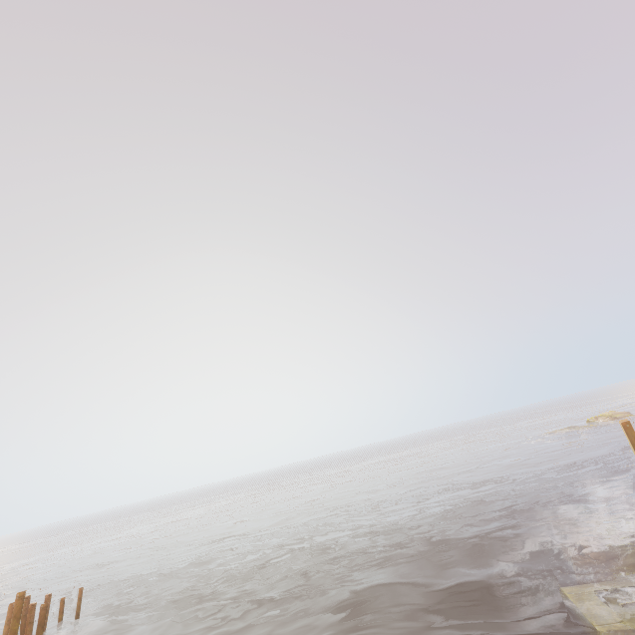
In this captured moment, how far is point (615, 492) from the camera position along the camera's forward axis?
646 inches

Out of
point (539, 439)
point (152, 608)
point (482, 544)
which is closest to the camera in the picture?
point (482, 544)

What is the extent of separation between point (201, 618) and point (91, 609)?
35.1ft

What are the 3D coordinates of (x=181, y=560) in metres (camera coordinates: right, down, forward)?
(-10.92, 19.76, 25.66)

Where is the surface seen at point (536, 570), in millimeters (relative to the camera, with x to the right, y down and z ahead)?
(7436, 8644, 10763)

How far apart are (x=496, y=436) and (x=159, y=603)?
3006 inches

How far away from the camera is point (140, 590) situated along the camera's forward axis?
66.1ft

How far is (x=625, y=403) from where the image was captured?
7622 cm

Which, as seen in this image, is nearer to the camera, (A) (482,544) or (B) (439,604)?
(B) (439,604)

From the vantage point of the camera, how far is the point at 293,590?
1416 cm

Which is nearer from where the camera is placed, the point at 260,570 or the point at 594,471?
the point at 260,570

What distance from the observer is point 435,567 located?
509 inches

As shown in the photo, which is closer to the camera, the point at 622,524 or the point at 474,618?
the point at 474,618

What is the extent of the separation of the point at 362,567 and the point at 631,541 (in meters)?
10.3

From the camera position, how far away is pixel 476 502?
2110cm

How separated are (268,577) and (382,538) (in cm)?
660

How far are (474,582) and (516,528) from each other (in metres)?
5.57

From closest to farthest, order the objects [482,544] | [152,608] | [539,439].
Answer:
[482,544] → [152,608] → [539,439]

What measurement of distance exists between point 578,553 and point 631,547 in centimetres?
145

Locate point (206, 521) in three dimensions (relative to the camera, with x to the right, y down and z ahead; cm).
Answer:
(-1649, 3074, 4746)

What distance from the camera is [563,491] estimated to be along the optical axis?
61.5 feet

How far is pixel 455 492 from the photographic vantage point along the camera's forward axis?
2561 centimetres

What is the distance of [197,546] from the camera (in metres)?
29.9
